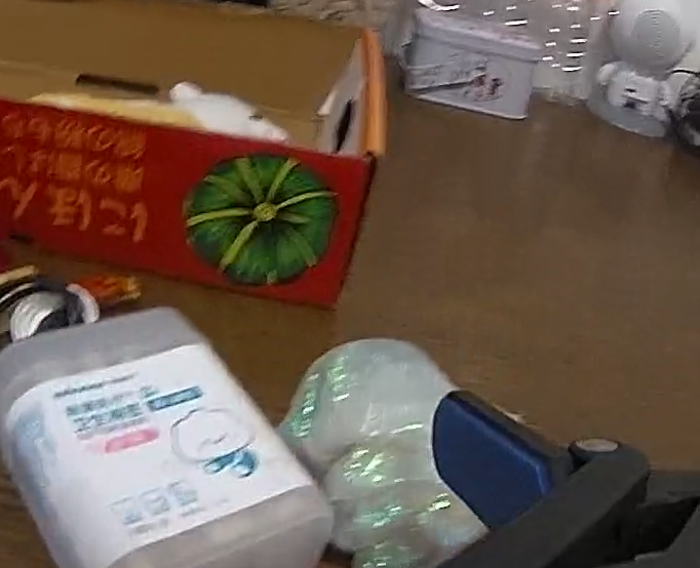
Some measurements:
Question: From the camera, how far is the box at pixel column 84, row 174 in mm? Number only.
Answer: 285

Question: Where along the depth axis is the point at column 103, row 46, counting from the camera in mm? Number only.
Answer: 477

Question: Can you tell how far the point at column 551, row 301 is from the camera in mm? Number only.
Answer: 368

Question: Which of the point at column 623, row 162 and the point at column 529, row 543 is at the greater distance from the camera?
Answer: point at column 623, row 162

